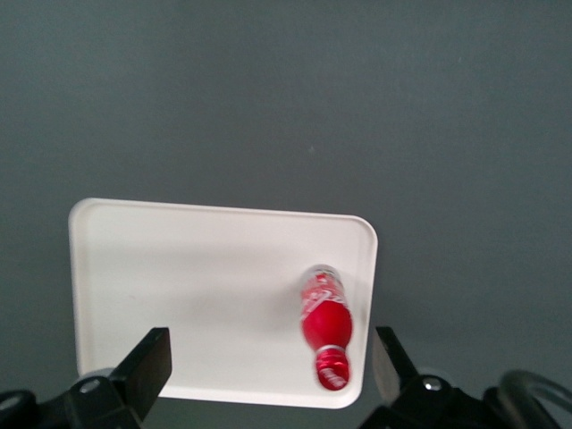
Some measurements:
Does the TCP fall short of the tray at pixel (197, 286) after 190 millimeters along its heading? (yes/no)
yes
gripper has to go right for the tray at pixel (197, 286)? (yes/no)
no
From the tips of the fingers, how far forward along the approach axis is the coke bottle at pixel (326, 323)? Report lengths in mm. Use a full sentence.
The fingertips would come level with the coke bottle at pixel (326, 323) after a forward move of 135 millimeters.
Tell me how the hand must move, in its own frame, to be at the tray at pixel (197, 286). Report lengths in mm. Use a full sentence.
In the gripper's own frame, the offset from the fingertips to the tray at pixel (197, 286) is 106 millimeters left, 68 millimeters down and 260 millimeters forward.
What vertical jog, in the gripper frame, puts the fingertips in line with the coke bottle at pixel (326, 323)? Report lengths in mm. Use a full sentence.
In the gripper's own frame, the vertical correction needed to align with the coke bottle at pixel (326, 323) is 58 millimeters down.
